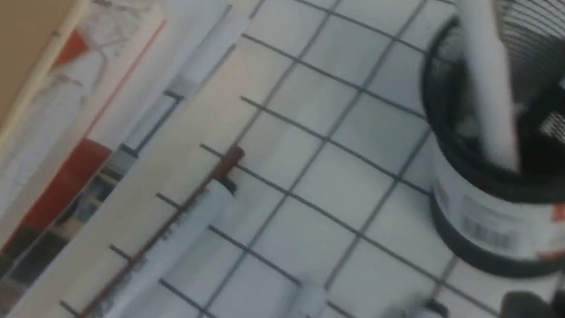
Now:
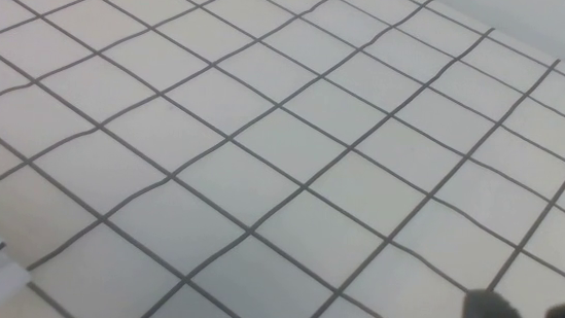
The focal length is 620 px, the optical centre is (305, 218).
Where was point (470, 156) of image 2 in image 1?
out of view
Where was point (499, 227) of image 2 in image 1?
out of view
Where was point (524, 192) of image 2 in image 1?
out of view
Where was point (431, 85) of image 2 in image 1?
out of view
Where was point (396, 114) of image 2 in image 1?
out of view
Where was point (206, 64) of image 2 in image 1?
out of view
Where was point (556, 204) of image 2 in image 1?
out of view
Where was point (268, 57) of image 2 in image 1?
out of view
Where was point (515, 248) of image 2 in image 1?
out of view
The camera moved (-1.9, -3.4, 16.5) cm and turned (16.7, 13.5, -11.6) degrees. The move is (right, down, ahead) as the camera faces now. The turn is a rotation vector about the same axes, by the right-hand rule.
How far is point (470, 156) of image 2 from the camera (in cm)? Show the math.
In image 1: out of view, so can't triangulate
Depth ≈ 34.0 cm
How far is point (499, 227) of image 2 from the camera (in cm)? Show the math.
In image 1: out of view, so can't triangulate
Depth ≈ 30.3 cm
